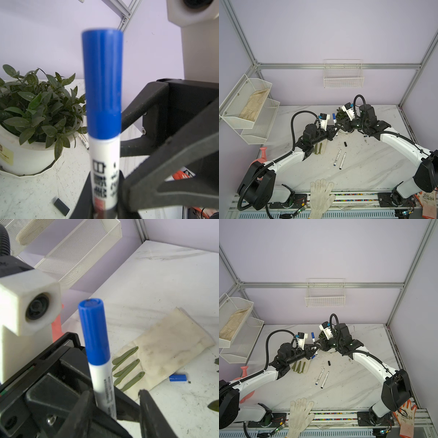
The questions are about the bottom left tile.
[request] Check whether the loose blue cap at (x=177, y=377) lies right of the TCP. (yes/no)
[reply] yes
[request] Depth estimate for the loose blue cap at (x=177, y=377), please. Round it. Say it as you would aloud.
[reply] thirty-one centimetres
